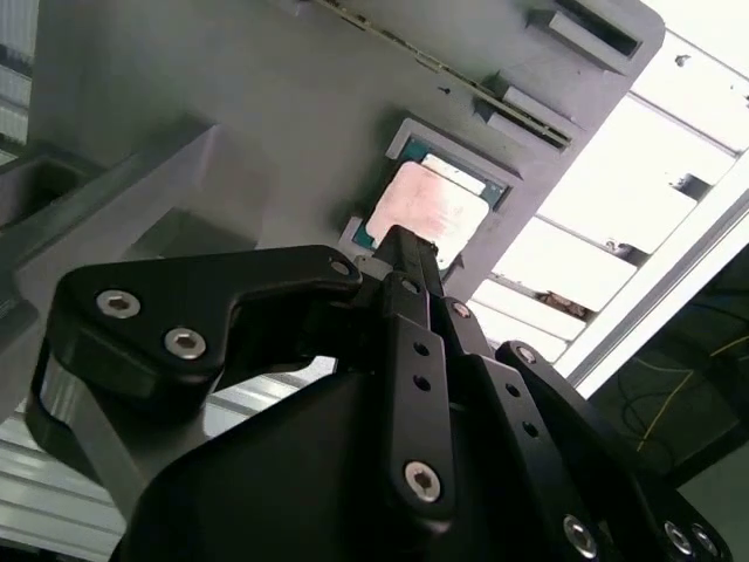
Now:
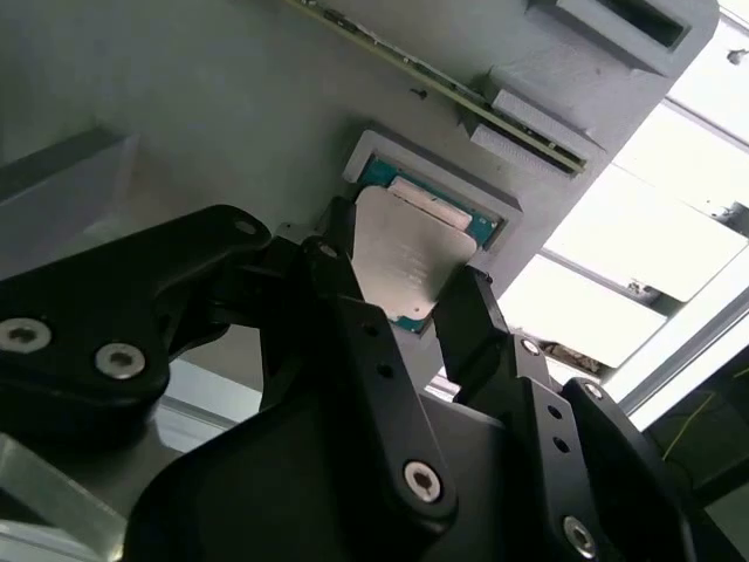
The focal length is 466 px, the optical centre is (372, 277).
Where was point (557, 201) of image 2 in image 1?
[549, 173]
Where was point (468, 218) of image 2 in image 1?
[482, 186]
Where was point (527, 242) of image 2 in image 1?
[526, 206]
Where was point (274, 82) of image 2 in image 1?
[332, 82]
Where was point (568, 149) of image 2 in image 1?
[558, 130]
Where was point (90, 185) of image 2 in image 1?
[189, 163]
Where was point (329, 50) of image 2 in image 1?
[376, 57]
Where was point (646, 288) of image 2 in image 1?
[620, 245]
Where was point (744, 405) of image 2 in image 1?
[721, 382]
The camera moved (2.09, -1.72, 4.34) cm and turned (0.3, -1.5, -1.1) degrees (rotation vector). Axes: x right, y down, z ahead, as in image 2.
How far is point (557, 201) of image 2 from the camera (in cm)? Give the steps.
Match in image 1: (549, 173)
Lens distortion: small
With the camera's turn undone = (549, 173) rotated by (-0.3, 1.5, 1.1) degrees = (565, 178)
Disparity in y = 178 − 201 = -23 px
Pixels from centre = 178 − 277 = -99 px
Depth = (focal length × move down − pixels from centre × move ahead) / disparity = (466 × (-1.72) − (-99) × 4.34) / (-23) = (-801.52 − (-429.66)) / (-23) = -371.86 / (-23) = 16.2 cm
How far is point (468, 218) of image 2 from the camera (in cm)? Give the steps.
Match in image 1: (482, 186)
Lens distortion: small
With the camera's turn undone = (482, 186) rotated by (-0.3, 1.5, 1.1) degrees = (497, 190)
Disparity in x = 497 − 468 = 29 px
Pixels from centre = 497 − 372 = 125 px
Depth = (focal length × move right − pixels from centre × move ahead) / disparity = (466 × 2.09 − 125 × 4.34) / 29 = (973.94 − 542.5) / 29 = 431.44 / 29 = 14.9 cm
